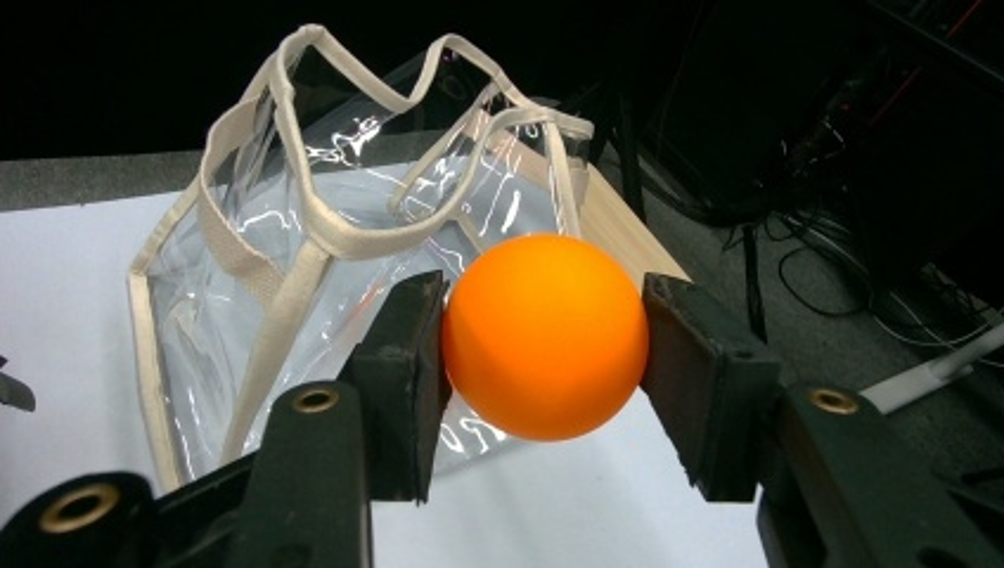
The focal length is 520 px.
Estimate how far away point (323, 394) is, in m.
0.069
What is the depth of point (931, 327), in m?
1.485
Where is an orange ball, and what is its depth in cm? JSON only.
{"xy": [548, 391], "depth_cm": 8.2}
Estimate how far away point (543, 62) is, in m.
1.502
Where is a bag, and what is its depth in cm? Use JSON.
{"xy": [363, 183], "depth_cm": 43.6}
